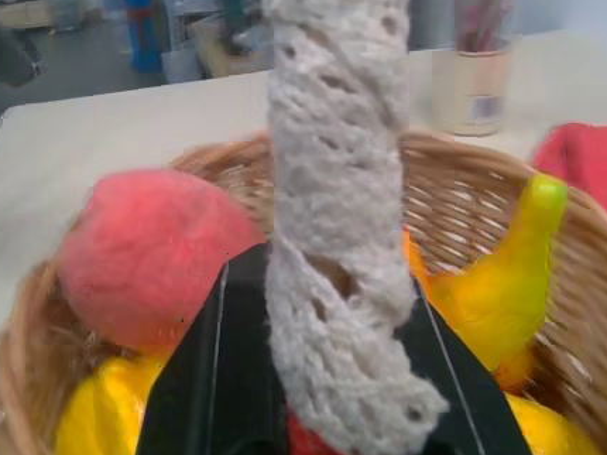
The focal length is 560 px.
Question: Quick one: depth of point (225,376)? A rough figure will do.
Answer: 64 mm

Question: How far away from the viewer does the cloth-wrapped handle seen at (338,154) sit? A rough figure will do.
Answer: 60 mm

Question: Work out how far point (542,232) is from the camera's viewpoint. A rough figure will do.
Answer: 169 mm

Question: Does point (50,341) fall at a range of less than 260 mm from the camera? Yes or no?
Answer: yes

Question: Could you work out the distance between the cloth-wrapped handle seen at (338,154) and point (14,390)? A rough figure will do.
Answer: 137 mm

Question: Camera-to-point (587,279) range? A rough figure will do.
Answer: 203 mm

